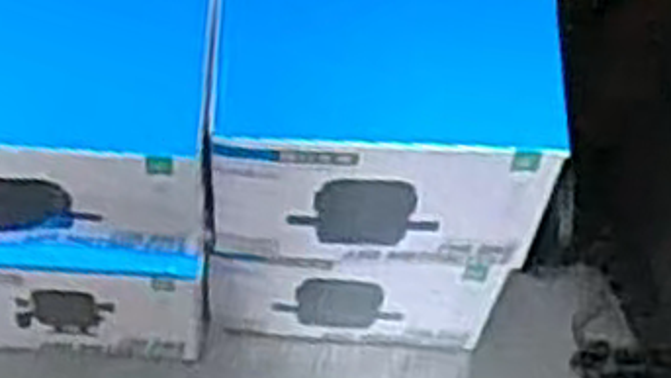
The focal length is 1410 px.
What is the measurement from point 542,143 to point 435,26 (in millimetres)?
55

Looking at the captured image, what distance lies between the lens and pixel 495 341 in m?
0.617

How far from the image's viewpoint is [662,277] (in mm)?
636

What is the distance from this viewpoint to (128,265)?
1.743 ft

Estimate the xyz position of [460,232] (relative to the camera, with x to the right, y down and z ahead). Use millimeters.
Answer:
(44, 15, 510)

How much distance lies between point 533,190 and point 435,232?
0.043 m

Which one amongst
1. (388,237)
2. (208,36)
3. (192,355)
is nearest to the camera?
(208,36)

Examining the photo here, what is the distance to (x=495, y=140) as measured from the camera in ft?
1.536

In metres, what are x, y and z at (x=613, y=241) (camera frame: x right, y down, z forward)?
(0.122, 0.023, 0.637)

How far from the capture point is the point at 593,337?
24.54 inches

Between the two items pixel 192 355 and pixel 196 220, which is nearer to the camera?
pixel 196 220

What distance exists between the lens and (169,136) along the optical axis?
1.501 feet

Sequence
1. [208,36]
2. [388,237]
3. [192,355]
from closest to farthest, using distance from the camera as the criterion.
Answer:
[208,36] → [388,237] → [192,355]

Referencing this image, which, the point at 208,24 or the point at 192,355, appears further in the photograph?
the point at 192,355

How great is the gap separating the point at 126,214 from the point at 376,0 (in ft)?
0.381

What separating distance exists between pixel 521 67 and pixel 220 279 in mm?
169

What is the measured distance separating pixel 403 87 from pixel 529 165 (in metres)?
0.048

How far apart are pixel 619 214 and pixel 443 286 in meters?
0.104

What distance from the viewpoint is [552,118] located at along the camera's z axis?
46.9 cm

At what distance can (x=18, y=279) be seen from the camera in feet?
1.757

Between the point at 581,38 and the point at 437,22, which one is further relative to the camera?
the point at 581,38

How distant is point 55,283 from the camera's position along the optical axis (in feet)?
1.774

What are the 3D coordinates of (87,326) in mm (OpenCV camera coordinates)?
(-100, 55, 567)
